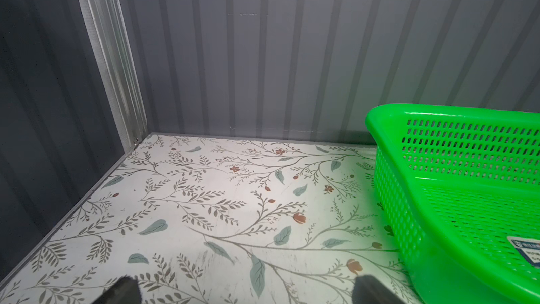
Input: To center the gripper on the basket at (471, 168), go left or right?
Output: Right.
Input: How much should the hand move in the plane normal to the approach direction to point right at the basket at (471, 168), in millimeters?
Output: 313 mm to the right, then 63 mm down.
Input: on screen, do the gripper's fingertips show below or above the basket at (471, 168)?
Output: Below.
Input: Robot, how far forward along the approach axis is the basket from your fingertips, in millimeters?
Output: 209 mm.
